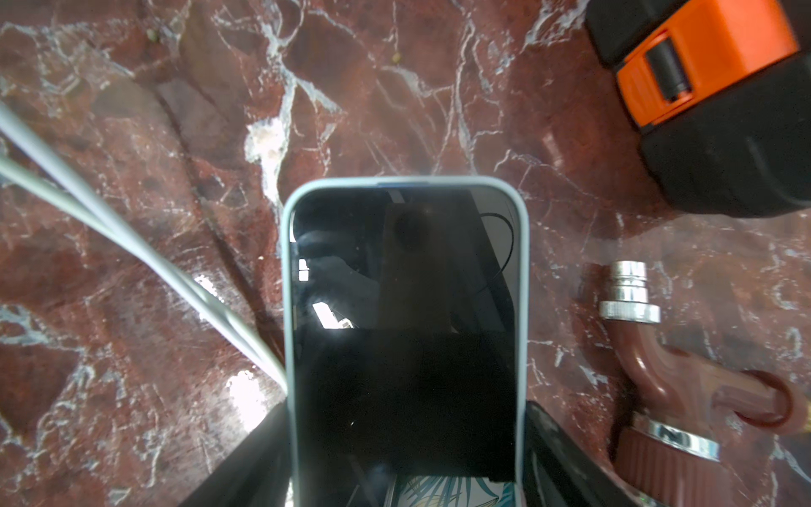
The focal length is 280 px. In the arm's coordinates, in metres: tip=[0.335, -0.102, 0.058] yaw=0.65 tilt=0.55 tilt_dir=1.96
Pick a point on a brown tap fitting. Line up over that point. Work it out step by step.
Brown tap fitting: pixel (665, 462)
Where the gripper would land: (390, 366)
Gap right in the picture ≈ 0.114 m
Gap up in the picture ≈ -0.032 m
Picture right, in the arm's axes = (cos(yaw), sin(yaw)) = (cos(0.65), sin(0.65)) = (0.796, 0.605)
Picture up, in the arm's axes = (-sin(yaw), cos(yaw)) = (-0.605, 0.796)
Move = gap right × picture right + gap up × picture up = 0.114 × (0.796, 0.605) + (-0.032) × (-0.605, 0.796) = (0.110, 0.043) m
Goal = tip + move = (0.335, -0.102) + (0.110, 0.043) = (0.445, -0.059) m
Length of the move = √(0.110² + 0.043²) = 0.118 m
Lined up already (within 0.02 m)? 0.118 ≥ 0.02, so no
